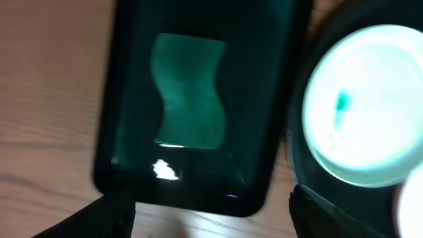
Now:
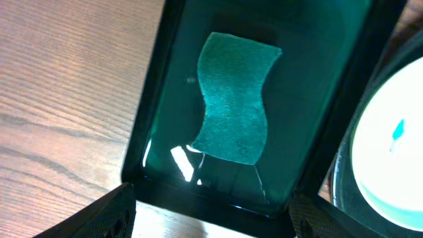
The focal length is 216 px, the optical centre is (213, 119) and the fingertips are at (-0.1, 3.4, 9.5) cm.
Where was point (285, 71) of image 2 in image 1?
[233, 62]
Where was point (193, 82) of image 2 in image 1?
[150, 82]
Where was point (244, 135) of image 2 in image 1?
[204, 123]
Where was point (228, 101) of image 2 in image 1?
[184, 94]
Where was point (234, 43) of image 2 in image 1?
[182, 41]
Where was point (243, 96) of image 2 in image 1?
[197, 88]
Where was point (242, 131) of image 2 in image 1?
[201, 120]
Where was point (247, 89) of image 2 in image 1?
[200, 82]
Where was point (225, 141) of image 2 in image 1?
[186, 130]
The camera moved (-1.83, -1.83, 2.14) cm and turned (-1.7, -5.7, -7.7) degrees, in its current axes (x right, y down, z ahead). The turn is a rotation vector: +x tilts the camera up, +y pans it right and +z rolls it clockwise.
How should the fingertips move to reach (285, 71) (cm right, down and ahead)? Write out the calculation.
In image 1: (233, 62)
Lens distortion: small
With the camera's turn undone = (233, 62) rotated by (1.7, 5.7, 7.7) degrees = (263, 59)
Shift in x = 263 - 285 = -22 px
Pixels from centre = 263 - 213 = 50 px
Depth = (focal length * move right - pixels from centre * move ahead) / shift = (216 * (-1.83) - 50 * 2.14) / (-22) = (-395.28 - 107) / (-22) = -502.28 / (-22) = 22.8 cm
Right of the camera = (x - centre x) * depth / focal length = (285 - 213) * 22.8 / 216 = 7.6 cm
Down from the camera = (y - centre y) * depth / focal length = (71 - 119) * 22.8 / 216 = -5.1 cm
From the fingertips = (right, down, depth) - fingertips = (7.6, -5.1, 22.8) - (-0.1, 3.4, 9.5) = (7.7, -8.5, 13.3) cm
Would closing now pinch that exact spot? no
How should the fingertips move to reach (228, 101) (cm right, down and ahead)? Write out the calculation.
In image 1: (184, 94)
Lens distortion: small
With the camera's turn undone = (184, 94) rotated by (1.7, 5.7, 7.7) degrees = (210, 85)
Shift in x = 210 - 228 = -18 px
Pixels from centre = 210 - 213 = -3 px
Depth = (focal length * move right - pixels from centre * move ahead) / shift = (216 * (-1.83) - (-3) * 2.14) / (-18) = (-395.28 - (-6.42)) / (-18) = -388.86 / (-18) = 21.6 cm
Right of the camera = (x - centre x) * depth / focal length = (228 - 213) * 21.6 / 216 = 1.5 cm
Down from the camera = (y - centre y) * depth / focal length = (101 - 119) * 21.6 / 216 = -1.8 cm
From the fingertips = (right, down, depth) - fingertips = (1.5, -1.8, 21.6) - (-0.1, 3.4, 9.5) = (1.6, -5.2, 12.1) cm
Would closing now pinch that exact spot? no
